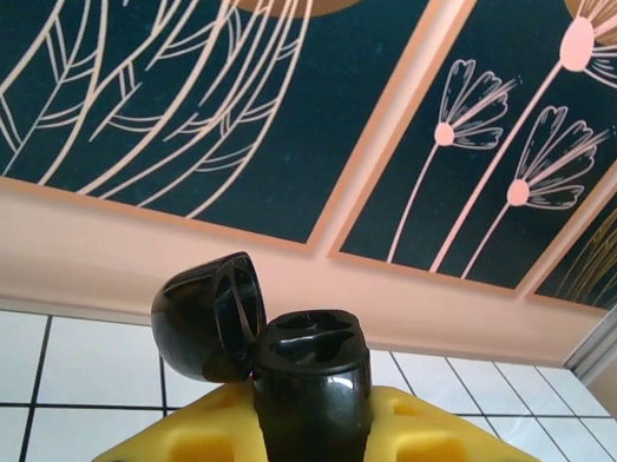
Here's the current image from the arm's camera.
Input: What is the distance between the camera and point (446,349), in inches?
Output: approximately 26.9 inches
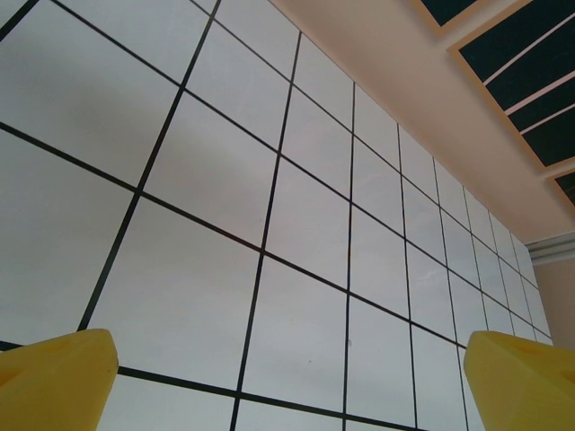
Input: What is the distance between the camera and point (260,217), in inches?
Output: approximately 11.2 inches
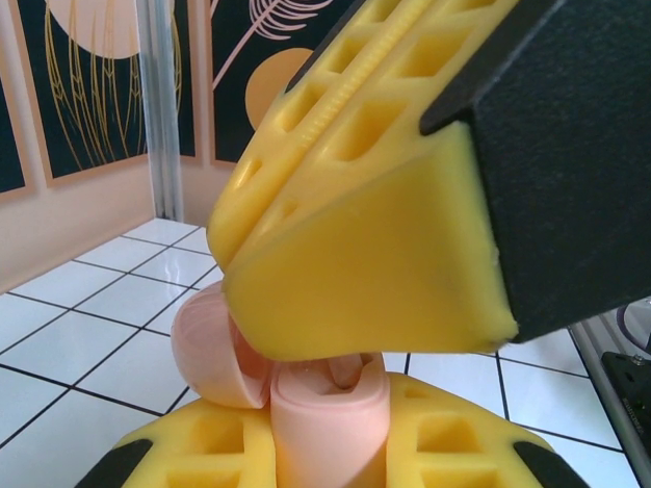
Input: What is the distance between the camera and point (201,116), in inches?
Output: approximately 29.8 inches
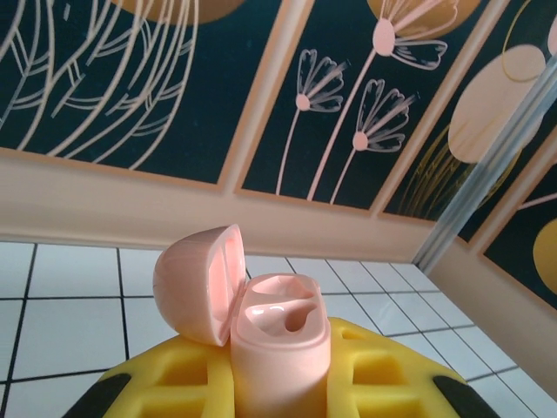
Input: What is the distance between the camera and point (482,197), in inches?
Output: approximately 32.1 inches
